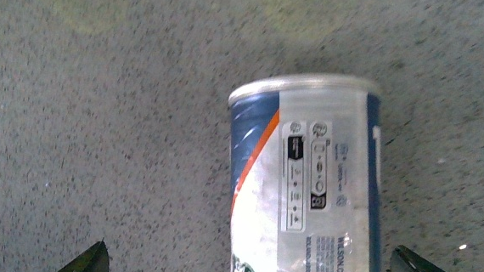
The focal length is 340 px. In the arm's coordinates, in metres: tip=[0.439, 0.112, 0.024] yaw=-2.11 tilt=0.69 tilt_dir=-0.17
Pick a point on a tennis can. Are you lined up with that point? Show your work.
Tennis can: at (306, 151)
Spot straight below the gripper: (264, 242)
Offset right in the picture ≈ 0.018 m
Offset up in the picture ≈ 0.039 m
Picture right, in the arm's axes = (cos(yaw), sin(yaw)) = (cos(-2.11), sin(-2.11)) = (-0.513, -0.858)
Picture up, in the arm's axes = (-sin(yaw), cos(yaw)) = (0.858, -0.513)
Move = offset right × picture right + offset up × picture up = 0.018 × (-0.513, -0.858) + 0.039 × (0.858, -0.513) = (0.024, -0.035) m
Goal = tip + move = (0.439, 0.112) + (0.024, -0.035) = (0.463, 0.077) m
Distance to move = √(0.024² + (-0.035)²) = 0.042 m
Lined up (within 0.02 m)? 0.042 ≥ 0.02, so no
